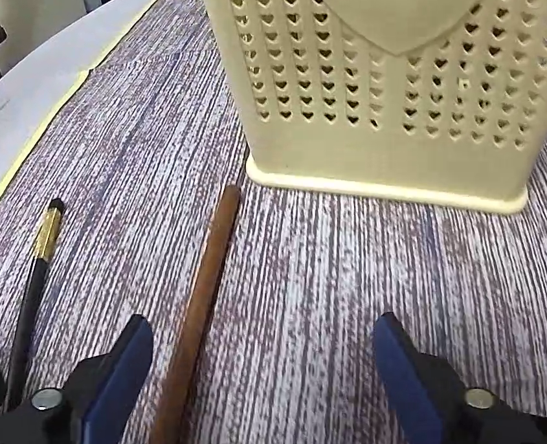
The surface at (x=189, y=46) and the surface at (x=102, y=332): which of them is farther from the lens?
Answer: The surface at (x=189, y=46).
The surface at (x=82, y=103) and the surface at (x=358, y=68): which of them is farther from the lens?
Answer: The surface at (x=82, y=103).
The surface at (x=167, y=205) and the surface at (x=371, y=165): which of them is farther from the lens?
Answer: The surface at (x=167, y=205).
